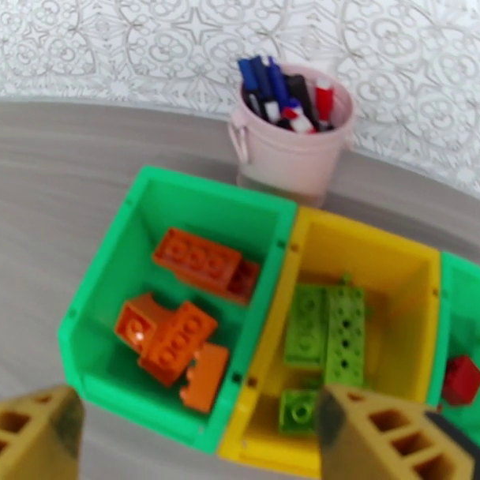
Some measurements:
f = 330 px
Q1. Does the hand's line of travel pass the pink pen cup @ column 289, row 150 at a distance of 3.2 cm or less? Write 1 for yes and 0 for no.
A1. 0

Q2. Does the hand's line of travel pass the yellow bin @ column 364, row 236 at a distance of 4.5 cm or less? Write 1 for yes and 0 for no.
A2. 0

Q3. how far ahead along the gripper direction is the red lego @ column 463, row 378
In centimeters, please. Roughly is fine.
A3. 6 cm forward.

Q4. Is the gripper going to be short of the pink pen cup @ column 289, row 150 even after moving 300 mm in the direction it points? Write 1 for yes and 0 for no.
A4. 0

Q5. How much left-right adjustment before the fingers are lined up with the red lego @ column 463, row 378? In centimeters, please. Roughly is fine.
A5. About 22 cm right, I think.

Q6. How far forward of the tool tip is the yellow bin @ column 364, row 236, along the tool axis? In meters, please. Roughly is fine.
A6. It's 0.13 m.

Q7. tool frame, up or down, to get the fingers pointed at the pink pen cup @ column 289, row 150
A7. It's up in the gripper's frame.

